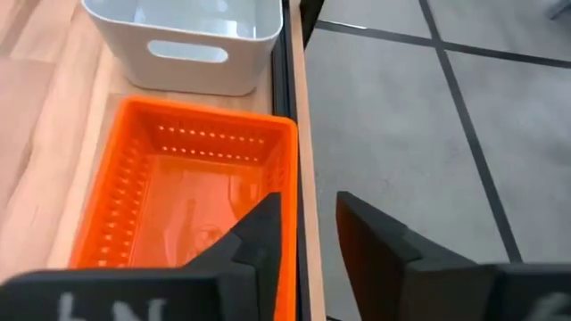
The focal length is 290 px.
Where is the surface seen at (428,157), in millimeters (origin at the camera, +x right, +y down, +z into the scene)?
(582, -15, 1165)

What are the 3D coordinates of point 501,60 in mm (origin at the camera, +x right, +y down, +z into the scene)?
(1185, -552, 1562)

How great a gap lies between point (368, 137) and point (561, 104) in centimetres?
119.7

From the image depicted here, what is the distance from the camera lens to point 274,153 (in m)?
0.235

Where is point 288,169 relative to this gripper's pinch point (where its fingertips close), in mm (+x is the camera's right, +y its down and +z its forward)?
(-8, -12, 92)

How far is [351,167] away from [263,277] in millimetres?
1040

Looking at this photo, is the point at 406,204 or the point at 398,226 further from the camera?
the point at 406,204

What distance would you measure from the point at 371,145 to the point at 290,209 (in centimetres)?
100.2

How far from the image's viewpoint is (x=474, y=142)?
125.4 centimetres

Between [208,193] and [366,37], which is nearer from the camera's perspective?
[208,193]

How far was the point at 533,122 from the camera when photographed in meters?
1.394

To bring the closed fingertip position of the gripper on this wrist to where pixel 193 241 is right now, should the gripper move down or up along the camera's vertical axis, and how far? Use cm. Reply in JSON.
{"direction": "down", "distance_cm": 4.2}

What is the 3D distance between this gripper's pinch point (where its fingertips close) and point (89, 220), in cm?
13.2

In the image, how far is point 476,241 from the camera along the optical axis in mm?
1051

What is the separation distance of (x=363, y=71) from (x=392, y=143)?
365mm

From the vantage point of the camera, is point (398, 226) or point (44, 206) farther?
point (44, 206)

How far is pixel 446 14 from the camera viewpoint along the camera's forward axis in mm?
1631

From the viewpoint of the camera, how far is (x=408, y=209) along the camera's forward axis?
3.428ft

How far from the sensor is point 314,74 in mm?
1226

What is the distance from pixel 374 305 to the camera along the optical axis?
7.3 centimetres

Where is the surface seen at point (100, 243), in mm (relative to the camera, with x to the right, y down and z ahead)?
(-110, 49, 170)

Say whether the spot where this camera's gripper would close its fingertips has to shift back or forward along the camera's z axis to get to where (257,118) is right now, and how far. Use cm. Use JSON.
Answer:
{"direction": "forward", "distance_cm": 10.2}

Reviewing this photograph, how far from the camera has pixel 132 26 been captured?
19.3 centimetres

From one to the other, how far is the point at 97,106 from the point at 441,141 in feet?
4.167

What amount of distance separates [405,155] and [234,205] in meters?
1.048

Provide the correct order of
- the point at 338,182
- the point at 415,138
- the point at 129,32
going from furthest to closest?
the point at 415,138 → the point at 338,182 → the point at 129,32

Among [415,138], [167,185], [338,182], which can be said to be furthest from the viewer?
[415,138]
